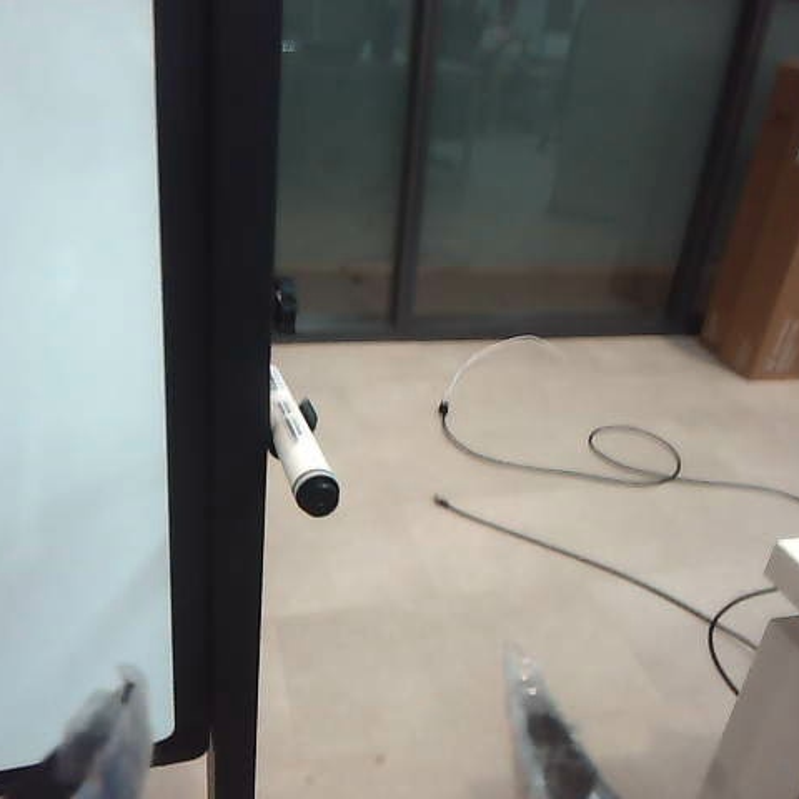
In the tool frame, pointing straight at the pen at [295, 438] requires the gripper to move down.
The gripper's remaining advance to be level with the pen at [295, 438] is 16.6 cm.
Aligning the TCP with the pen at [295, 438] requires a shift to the left.
